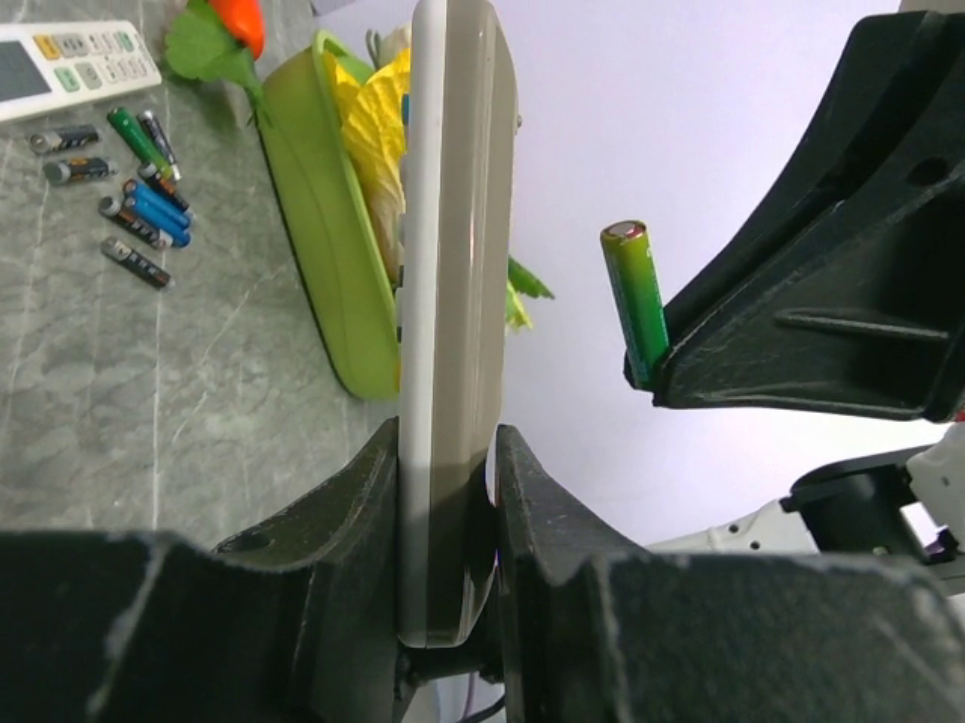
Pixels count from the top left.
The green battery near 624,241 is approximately 1 cm in width.
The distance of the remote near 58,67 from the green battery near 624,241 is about 29 cm.
